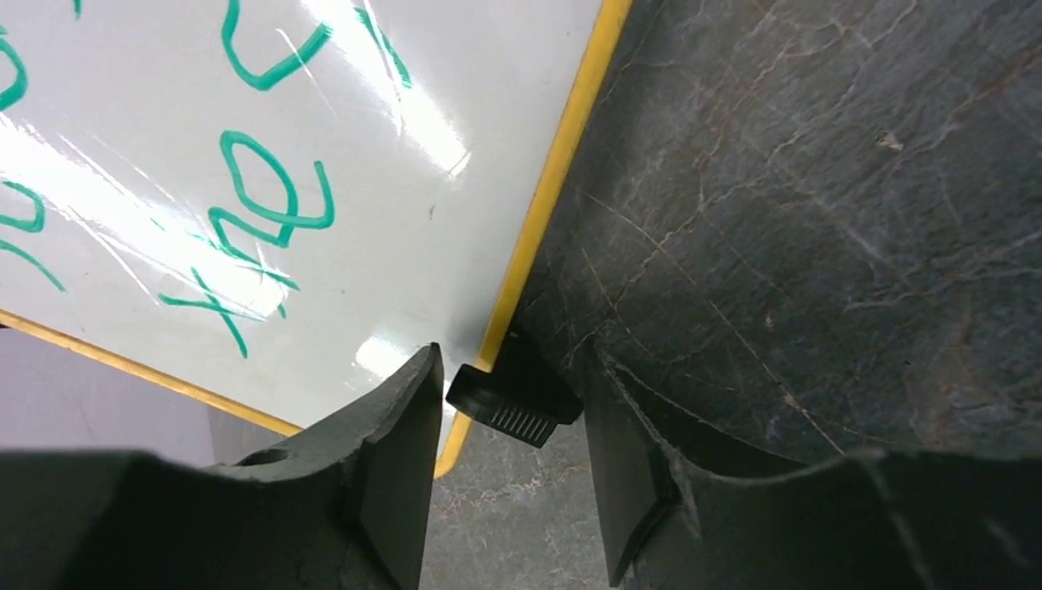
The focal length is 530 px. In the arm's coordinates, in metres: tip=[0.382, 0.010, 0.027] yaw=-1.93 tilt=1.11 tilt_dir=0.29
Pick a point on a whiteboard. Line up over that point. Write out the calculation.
Whiteboard: at (273, 156)
Going straight down, the gripper lands at: (512, 356)
Error right in the image: about -0.035 m
Error up in the image: about 0.054 m
Image right, in the arm's axes = (cos(yaw), sin(yaw)) = (cos(-1.93), sin(-1.93)) = (-0.352, -0.936)
Image up, in the arm's axes = (-sin(yaw), cos(yaw)) = (0.936, -0.352)
Move = error right * image right + error up * image up = -0.035 * (-0.352, -0.936) + 0.054 * (0.936, -0.352) = (0.063, 0.014) m
New position = tip + move = (0.382, 0.010) + (0.063, 0.014) = (0.445, 0.024) m
Length of the move = sqrt(0.063^2 + 0.014^2) = 0.065 m
Lined up before moving (within 0.02 m)? 0.065 >= 0.02, so no
